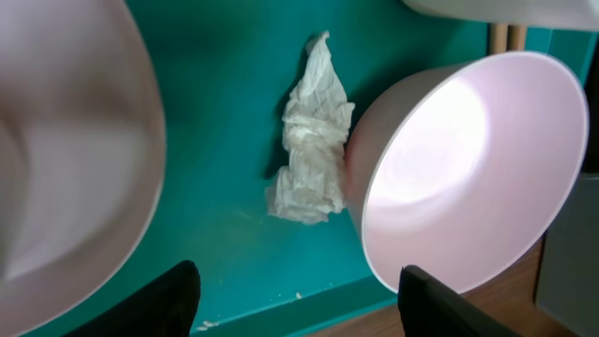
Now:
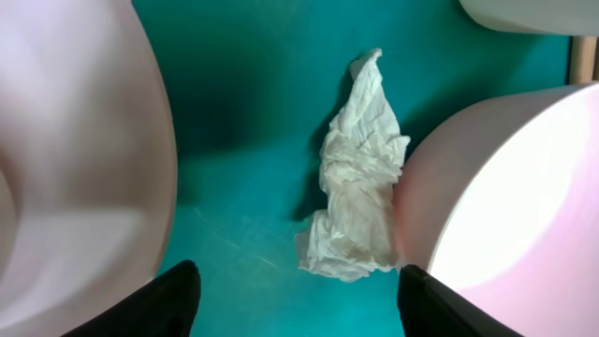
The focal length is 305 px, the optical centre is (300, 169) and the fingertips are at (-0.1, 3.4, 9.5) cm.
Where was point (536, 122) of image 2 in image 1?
[449, 86]
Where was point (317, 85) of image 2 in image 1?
[279, 62]
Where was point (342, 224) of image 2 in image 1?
[300, 175]
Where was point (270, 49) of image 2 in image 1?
[238, 32]
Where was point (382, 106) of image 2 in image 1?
[332, 78]
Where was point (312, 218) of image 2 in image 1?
[277, 173]
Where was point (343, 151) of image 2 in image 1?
[300, 115]
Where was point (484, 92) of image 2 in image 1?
[417, 67]
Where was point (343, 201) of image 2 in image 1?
[301, 157]
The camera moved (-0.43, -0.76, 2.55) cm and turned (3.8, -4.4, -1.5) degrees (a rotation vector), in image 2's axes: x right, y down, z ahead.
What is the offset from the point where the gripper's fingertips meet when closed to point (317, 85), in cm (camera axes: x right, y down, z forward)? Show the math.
Match in image 1: (279, 62)
Lens distortion: small
Without the rotation = (279, 62) rotated by (-3.8, 4.4, 1.5) degrees = (305, 84)
Parallax in x = 305 - 317 = -12 px
Pixels from centre = 305 - 300 = 5 px
Depth = (focal length * move right - pixels from centre * move ahead) / parallax = (305 * (-0.43) - 5 * 2.55) / (-12) = (-131.15 - 12.75) / (-12) = -143.9 / (-12) = 12.0 cm
Right of the camera = (x - centre x) * depth / focal length = (317 - 300) * 12.0 / 305 = 0.7 cm
Down from the camera = (y - centre y) * depth / focal length = (85 - 169) * 12.0 / 305 = -3.3 cm
Offset = (right, down, depth) - fingertips = (0.7, -3.3, 12.0) - (-0.1, 3.4, 9.5) = (0.8, -6.7, 2.5) cm
Between the fingers? no
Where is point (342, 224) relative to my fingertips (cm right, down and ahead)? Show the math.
Match in image 1: (300, 175)
Lens distortion: small
Without the rotation = (300, 175) rotated by (-3.8, 4.4, 1.5) degrees = (323, 196)
Parallax in y = 196 - 224 = -28 px
Pixels from centre = 196 - 169 = 27 px
Depth = (focal length * move down - pixels from centre * move ahead) / parallax = (305 * (-0.76) - 27 * 2.55) / (-28) = (-231.8 - 68.85) / (-28) = -300.65 / (-28) = 10.7 cm
Right of the camera = (x - centre x) * depth / focal length = (342 - 300) * 10.7 / 305 = 1.5 cm
Down from the camera = (y - centre y) * depth / focal length = (224 - 169) * 10.7 / 305 = 1.9 cm
Offset = (right, down, depth) - fingertips = (1.5, 1.9, 10.7) - (-0.1, 3.4, 9.5) = (1.6, -1.5, 1.2) cm
Between the fingers? no
